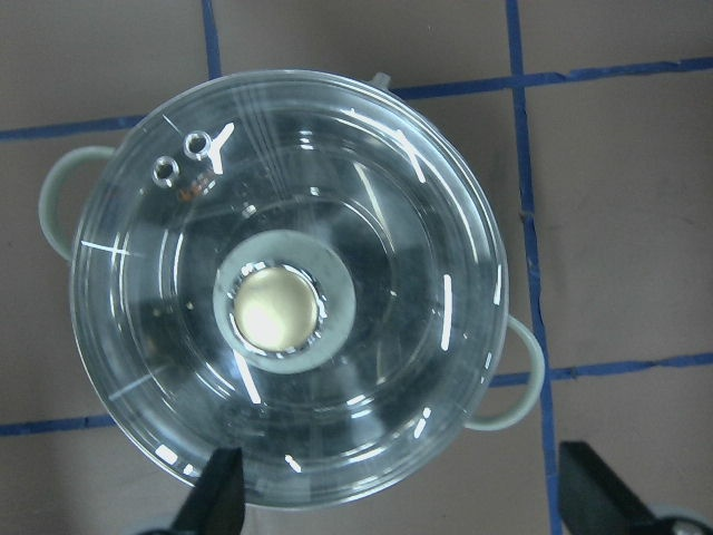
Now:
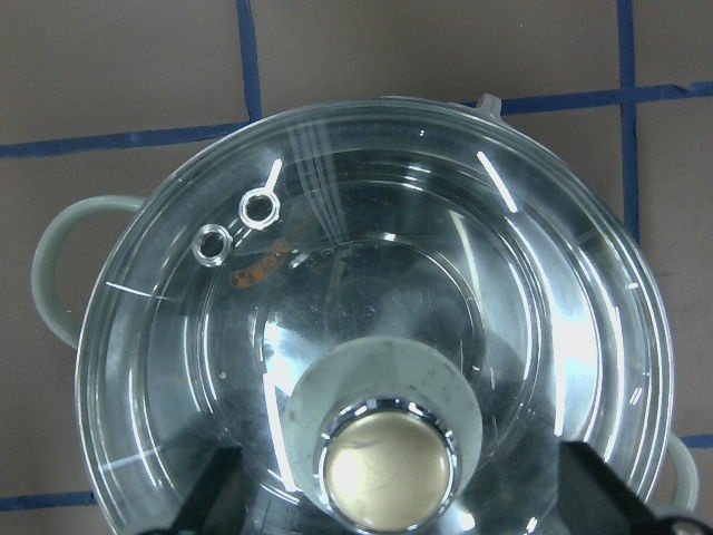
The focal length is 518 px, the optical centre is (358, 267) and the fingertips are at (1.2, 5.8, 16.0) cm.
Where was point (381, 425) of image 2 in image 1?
[271, 275]
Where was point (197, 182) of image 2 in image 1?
[157, 131]
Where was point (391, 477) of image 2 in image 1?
[277, 311]
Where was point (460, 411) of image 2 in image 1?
[338, 284]
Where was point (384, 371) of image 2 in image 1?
[281, 250]
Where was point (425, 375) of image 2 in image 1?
[312, 257]
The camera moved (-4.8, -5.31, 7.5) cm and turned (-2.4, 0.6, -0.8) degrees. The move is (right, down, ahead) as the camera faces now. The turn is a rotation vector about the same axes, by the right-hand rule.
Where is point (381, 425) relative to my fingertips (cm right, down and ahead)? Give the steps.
In image 1: (271, 275)
Lens distortion: small
Corrected for the turn = (271, 275) rotated by (2.4, -0.6, 0.8) degrees = (265, 252)
Parallax in y = 252 - 425 = -173 px
Pixels from centre = 252 - 267 = -15 px
Depth = (focal length · move down - pixels from centre · move ahead) / parallax = (518 · (-5.31) - (-15) · 7.5) / (-173) = (-2750.58 - (-112.5)) / (-173) = -2638.08 / (-173) = 15.2 cm
Right of the camera = (x - centre x) · depth / focal length = (381 - 358) · 15.2 / 518 = 0.7 cm
Down from the camera = (y - centre y) · depth / focal length = (425 - 267) · 15.2 / 518 = 4.6 cm
From the fingertips = (right, down, depth) - fingertips = (0.7, 4.6, 15.2) - (1.2, 5.8, 16.0) = (-0.5, -1.2, -0.8) cm
Between the fingers? maybe
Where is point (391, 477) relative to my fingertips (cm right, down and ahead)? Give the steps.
In image 1: (277, 311)
Lens distortion: small
Corrected for the turn = (277, 311) rotated by (2.4, -0.6, 0.8) degrees = (271, 288)
Parallax in y = 288 - 477 = -189 px
Pixels from centre = 288 - 267 = 21 px
Depth = (focal length · move down - pixels from centre · move ahead) / parallax = (518 · (-5.31) - 21 · 7.5) / (-189) = (-2750.58 - 157.5) / (-189) = -2908.08 / (-189) = 15.4 cm
Right of the camera = (x - centre x) · depth / focal length = (391 - 358) · 15.4 / 518 = 1.0 cm
Down from the camera = (y - centre y) · depth / focal length = (477 - 267) · 15.4 / 518 = 6.2 cm
From the fingertips = (right, down, depth) - fingertips = (1.0, 6.2, 15.4) - (1.2, 5.8, 16.0) = (-0.2, 0.4, -0.6) cm
Between the fingers? yes
